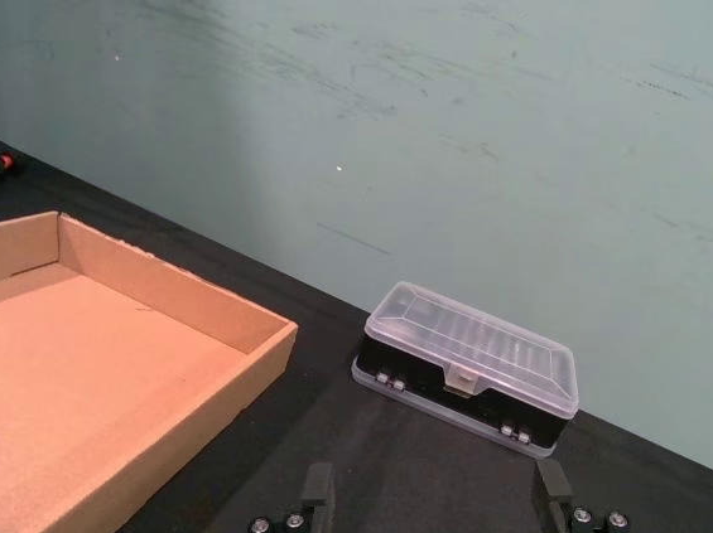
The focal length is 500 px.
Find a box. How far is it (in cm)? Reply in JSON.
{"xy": [494, 378], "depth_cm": 33.2}
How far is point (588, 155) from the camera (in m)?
0.588
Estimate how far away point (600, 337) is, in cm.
65.9
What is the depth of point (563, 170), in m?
0.603
